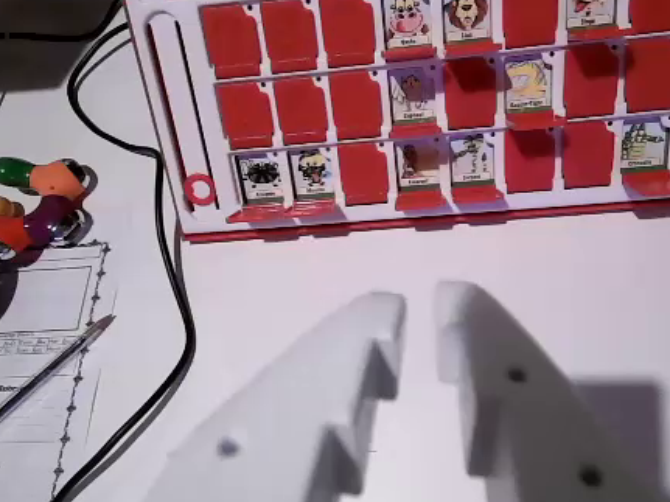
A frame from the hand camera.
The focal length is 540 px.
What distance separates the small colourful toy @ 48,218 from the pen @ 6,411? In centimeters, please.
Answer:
It comes to 11.6 cm.
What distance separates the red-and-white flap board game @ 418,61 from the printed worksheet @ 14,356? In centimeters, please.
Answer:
It comes to 29.2 cm.
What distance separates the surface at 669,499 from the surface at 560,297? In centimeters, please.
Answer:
It comes to 10.6 cm.
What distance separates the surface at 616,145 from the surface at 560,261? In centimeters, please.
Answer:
It comes to 7.1 cm.
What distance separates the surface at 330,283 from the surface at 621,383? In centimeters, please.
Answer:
It comes to 16.5 cm.
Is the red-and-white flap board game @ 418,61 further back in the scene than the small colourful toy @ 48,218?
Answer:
No
